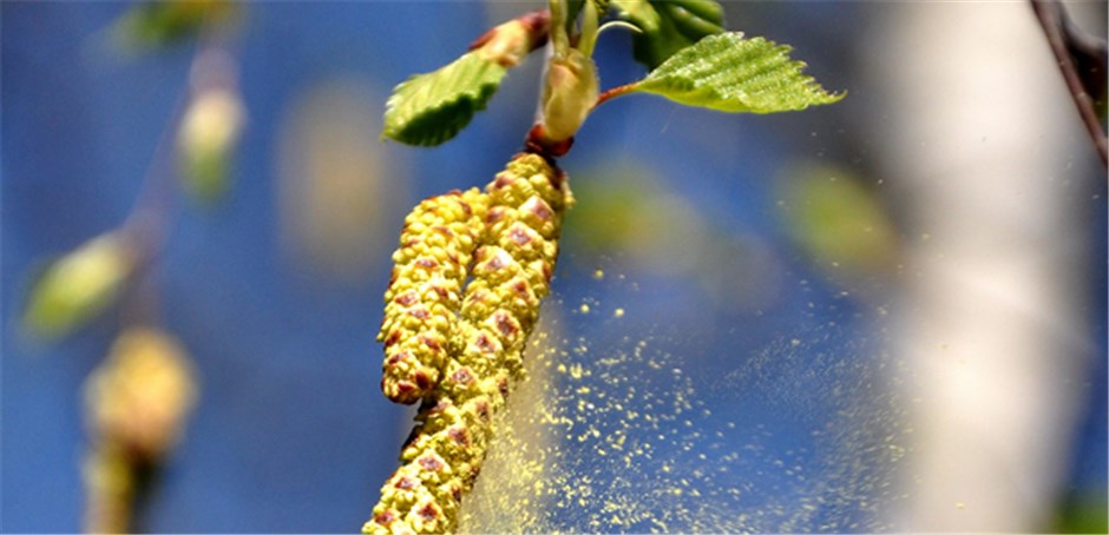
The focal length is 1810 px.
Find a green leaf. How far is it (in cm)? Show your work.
Pixel: (736, 78)
Edge pixels: (632, 85), (842, 94)
Size in the image = √((842 − 632)² + (94 − 85)²) = 210 px
Actual size ≈ 2.0 cm
Depth = focal length × actual size / size in the image = 1810 × 2.0 / 210 = 17.2 cm
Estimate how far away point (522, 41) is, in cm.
17.8
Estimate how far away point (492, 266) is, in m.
0.175
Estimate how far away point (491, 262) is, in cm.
17.5
